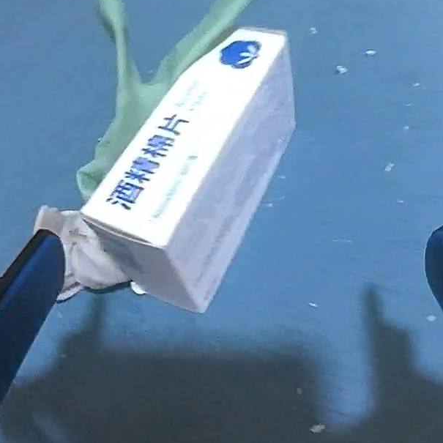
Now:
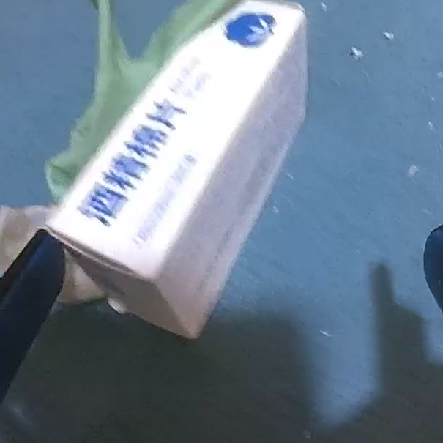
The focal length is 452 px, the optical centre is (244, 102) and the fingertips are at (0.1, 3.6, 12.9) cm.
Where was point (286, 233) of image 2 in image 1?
[281, 224]
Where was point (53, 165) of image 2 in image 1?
[83, 172]
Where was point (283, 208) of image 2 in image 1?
[276, 203]
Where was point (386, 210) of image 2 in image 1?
[368, 202]
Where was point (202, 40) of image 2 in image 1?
[201, 65]
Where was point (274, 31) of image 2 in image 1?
[260, 54]
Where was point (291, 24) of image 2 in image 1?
[275, 48]
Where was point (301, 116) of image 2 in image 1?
[291, 125]
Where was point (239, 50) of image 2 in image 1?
[230, 71]
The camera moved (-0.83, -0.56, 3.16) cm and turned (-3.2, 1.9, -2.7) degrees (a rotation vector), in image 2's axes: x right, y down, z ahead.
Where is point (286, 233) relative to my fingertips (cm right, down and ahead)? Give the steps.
Same point in image 1: (281, 224)
Lens distortion: small
Corrected for the turn = (281, 224) rotated by (3.2, -1.9, 2.7) degrees = (260, 198)
Disparity in y = 198 - 233 = -35 px
Pixels from centre = 198 - 102 = 96 px
Depth = (focal length × move down - pixels from centre × move ahead) / disparity = (452 × (-0.56) - 96 × 3.16) / (-35) = (-253.12 - 303.36) / (-35) = -556.48 / (-35) = 15.9 cm
Right of the camera ≈ 1.5 cm
Down from the camera ≈ 4.8 cm
Offset = (right, down, depth) - fingertips = (1.5, 4.8, 15.9) - (0.1, 3.6, 12.9) = (1.4, 1.2, 3.0) cm
Would closing now pinch that exact spot? no
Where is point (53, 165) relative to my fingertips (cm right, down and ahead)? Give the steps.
Same point in image 1: (83, 172)
Lens distortion: large, but it has little effect on this depth
Corrected for the turn = (83, 172) rotated by (3.2, -1.9, 2.7) degrees = (64, 139)
Disparity in y = 139 - 165 = -26 px
Pixels from centre = 139 - 102 = 37 px
Depth = (focal length × move down - pixels from centre × move ahead) / disparity = (452 × (-0.56) - 37 × 3.16) / (-26) = (-253.12 - 116.92) / (-26) = -370.04 / (-26) = 14.2 cm
Right of the camera ≈ -6.5 cm
Down from the camera ≈ 2.1 cm
Offset = (right, down, depth) - fingertips = (-6.5, 2.1, 14.2) - (0.1, 3.6, 12.9) = (-6.6, -1.5, 1.3) cm
Would closing now pinch that exact spot? no
